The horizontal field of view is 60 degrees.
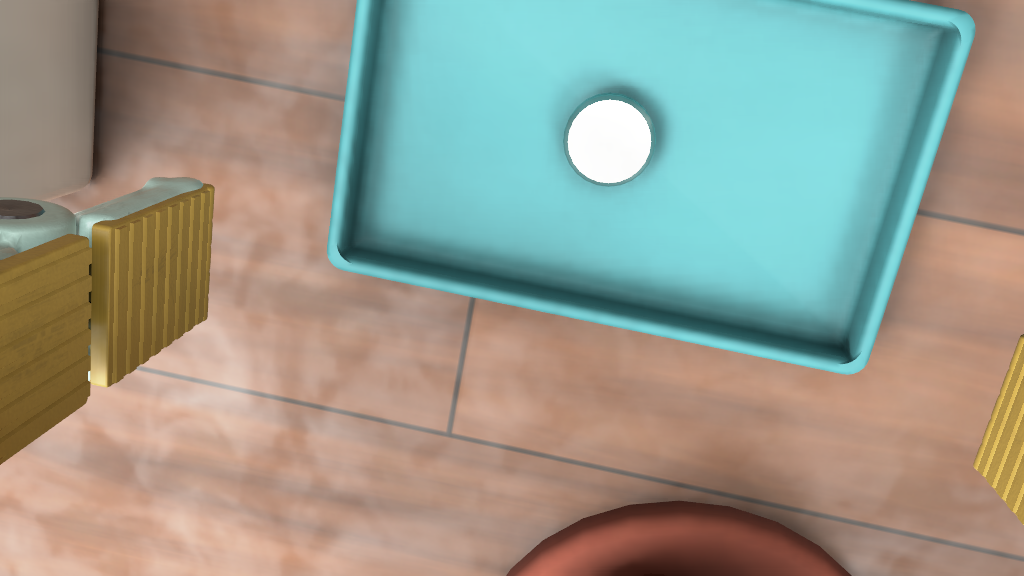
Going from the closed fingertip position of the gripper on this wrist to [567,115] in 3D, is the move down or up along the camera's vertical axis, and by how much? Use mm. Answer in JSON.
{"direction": "up", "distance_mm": 76}

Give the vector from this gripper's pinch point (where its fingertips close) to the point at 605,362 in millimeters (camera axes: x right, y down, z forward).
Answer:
(22, 24, 187)

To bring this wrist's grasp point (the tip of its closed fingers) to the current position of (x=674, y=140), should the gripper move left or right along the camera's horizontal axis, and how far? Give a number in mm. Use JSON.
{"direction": "right", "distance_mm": 45}

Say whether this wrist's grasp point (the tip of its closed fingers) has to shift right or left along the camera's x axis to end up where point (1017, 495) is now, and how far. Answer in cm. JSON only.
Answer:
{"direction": "right", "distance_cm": 8.3}

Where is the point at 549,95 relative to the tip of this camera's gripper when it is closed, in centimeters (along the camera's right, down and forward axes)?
(-0.4, -8.4, 15.1)

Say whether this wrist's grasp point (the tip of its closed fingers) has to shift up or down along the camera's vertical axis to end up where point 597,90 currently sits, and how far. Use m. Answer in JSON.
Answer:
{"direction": "up", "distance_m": 0.085}

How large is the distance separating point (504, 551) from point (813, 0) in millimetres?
272

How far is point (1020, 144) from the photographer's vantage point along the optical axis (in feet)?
1.123

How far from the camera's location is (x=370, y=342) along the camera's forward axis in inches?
15.57

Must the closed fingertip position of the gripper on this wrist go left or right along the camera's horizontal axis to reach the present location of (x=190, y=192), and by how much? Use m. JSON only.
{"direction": "left", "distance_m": 0.087}

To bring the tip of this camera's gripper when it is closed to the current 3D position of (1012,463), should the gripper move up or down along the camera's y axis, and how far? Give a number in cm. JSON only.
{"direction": "down", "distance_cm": 2.8}

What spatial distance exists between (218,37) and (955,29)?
28.1 cm

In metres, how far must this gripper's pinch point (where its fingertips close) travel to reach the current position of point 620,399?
0.198

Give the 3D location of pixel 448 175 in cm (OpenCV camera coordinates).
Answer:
(-2.6, -4.6, 36.4)

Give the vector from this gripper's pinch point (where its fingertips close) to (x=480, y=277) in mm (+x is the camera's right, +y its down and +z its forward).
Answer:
(-31, -12, 168)

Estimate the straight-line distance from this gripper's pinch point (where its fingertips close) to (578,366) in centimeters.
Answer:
19.1

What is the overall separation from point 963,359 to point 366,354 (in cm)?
25.4

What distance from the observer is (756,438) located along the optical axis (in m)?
0.389

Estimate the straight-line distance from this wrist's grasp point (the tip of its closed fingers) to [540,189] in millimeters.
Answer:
170

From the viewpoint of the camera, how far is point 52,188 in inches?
13.95
